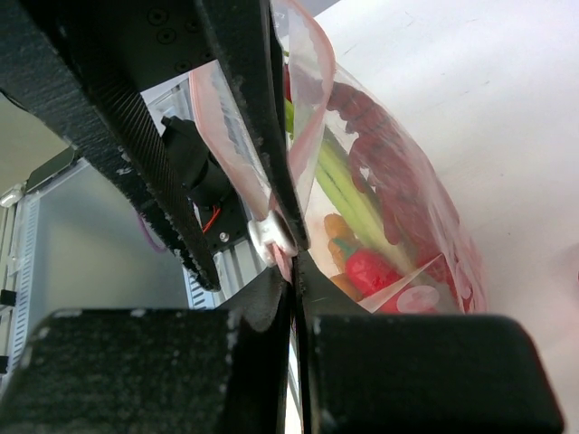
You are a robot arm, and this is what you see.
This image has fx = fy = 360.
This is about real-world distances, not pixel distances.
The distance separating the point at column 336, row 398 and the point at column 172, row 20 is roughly 0.130 m.
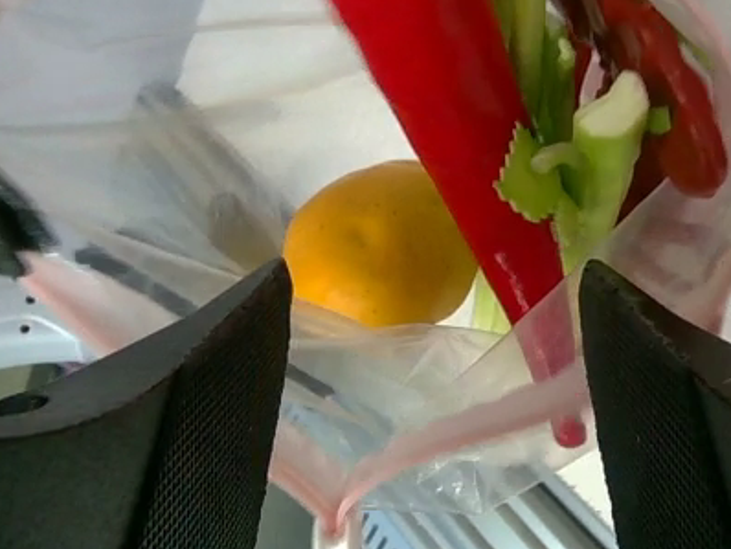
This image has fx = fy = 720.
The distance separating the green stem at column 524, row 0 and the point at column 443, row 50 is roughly 0.029 m.
